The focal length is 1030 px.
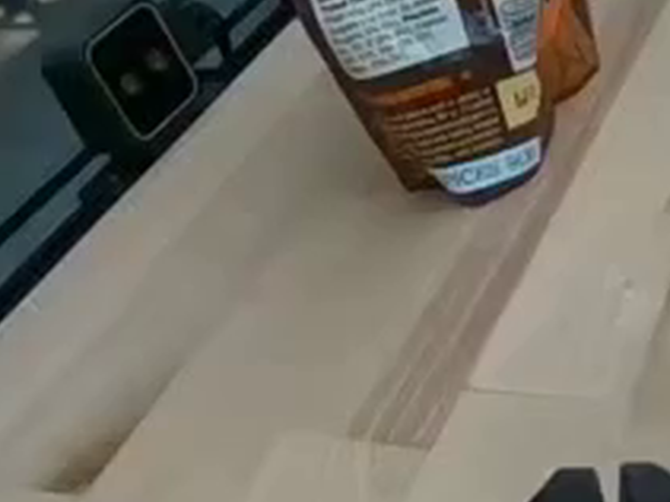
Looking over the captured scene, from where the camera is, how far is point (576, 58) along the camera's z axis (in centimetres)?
35.6

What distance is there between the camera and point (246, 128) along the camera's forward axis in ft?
1.413

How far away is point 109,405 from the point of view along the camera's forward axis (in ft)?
1.032

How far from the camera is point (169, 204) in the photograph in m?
0.401

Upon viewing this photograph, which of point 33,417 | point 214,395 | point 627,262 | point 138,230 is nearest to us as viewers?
point 627,262

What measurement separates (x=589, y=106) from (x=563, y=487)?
0.892ft

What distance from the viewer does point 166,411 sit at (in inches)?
11.86

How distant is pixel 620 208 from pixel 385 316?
76 mm

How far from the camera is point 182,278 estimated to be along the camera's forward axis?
1.170 ft

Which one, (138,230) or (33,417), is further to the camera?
(138,230)

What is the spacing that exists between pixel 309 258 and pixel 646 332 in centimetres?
12.1

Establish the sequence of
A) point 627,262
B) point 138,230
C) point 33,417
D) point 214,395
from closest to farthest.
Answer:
point 627,262, point 214,395, point 33,417, point 138,230

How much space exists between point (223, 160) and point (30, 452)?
14.6 cm

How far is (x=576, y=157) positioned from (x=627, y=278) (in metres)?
0.067

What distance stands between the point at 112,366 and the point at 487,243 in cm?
12.1

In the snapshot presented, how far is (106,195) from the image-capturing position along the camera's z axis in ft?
1.383

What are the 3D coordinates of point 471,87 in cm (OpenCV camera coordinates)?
(4.2, -4.9, 31.3)

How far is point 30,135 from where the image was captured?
7.791ft

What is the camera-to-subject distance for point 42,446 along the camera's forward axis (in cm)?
31.1

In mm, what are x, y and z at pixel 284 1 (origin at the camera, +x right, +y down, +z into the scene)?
(-21, -118, 513)

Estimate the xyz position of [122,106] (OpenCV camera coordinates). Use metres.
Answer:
(-0.079, -0.055, 0.421)

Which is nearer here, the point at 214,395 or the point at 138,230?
the point at 214,395

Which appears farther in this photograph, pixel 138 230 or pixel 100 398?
pixel 138 230
